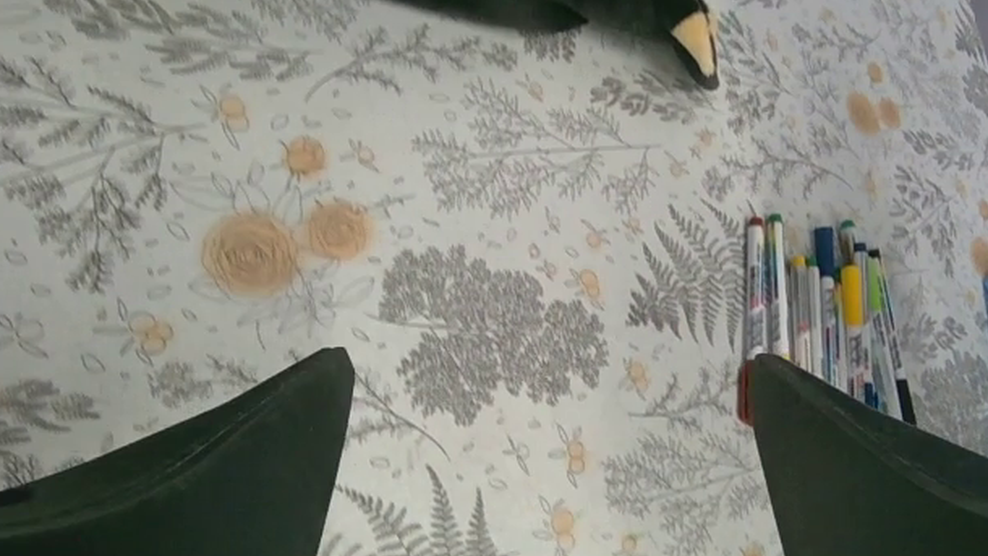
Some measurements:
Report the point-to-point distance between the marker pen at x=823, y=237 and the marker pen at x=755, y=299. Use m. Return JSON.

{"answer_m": 0.09}

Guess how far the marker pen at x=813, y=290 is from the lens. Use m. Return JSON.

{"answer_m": 0.49}

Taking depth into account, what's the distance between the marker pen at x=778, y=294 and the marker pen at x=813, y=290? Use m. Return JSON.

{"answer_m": 0.03}

